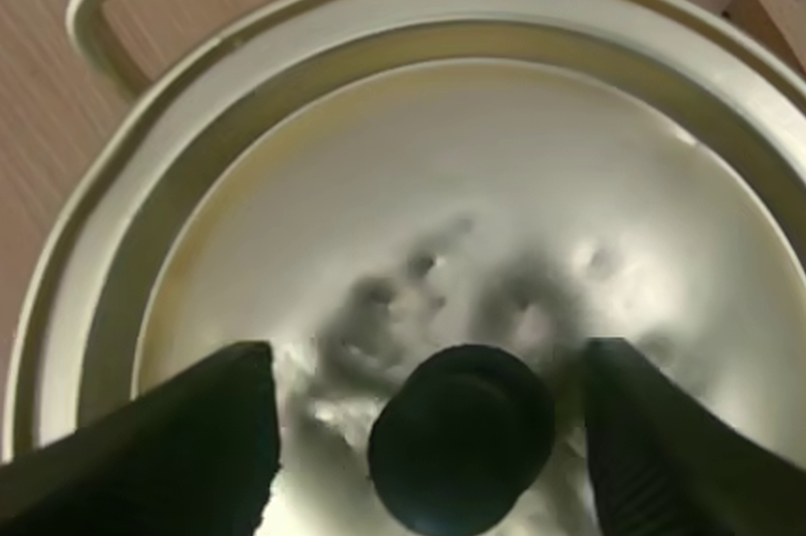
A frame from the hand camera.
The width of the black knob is 31 mm.
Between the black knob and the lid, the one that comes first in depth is the black knob.
